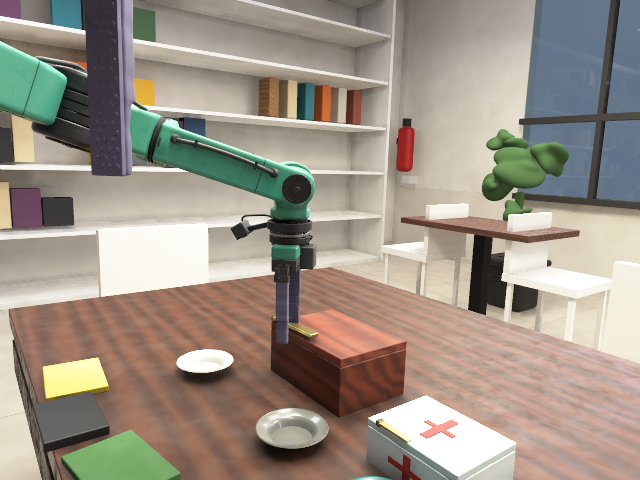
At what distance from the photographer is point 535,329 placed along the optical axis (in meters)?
3.250

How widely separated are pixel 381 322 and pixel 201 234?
1.132 meters

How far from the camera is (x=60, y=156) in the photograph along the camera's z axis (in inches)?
162.31

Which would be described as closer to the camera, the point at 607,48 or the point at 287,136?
the point at 607,48

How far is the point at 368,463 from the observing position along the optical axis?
616 mm

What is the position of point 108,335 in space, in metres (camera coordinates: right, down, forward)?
(-0.451, 0.204, 1.027)

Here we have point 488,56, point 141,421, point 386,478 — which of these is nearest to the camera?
point 386,478

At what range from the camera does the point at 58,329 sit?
3.456 ft

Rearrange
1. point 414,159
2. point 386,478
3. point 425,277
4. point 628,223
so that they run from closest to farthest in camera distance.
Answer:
point 386,478, point 425,277, point 628,223, point 414,159

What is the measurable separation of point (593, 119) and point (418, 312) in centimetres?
409.1

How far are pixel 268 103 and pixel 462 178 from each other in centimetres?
247.5

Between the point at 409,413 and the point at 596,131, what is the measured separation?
15.272 feet

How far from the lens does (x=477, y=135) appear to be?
5.518 m

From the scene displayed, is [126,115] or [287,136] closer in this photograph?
[126,115]

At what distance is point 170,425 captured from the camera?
0.690 meters

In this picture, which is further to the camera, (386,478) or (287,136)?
(287,136)

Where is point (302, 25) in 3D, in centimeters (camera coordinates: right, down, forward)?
(-18.0, -220.3, 494.4)

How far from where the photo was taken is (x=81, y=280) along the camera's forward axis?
13.879 feet

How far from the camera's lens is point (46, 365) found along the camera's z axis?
2.862 feet

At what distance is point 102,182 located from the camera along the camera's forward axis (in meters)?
4.351

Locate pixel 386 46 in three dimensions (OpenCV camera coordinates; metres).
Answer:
(0.745, -2.167, 5.392)

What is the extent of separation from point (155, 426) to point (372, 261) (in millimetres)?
5057

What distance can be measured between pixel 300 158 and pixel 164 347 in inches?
186.93
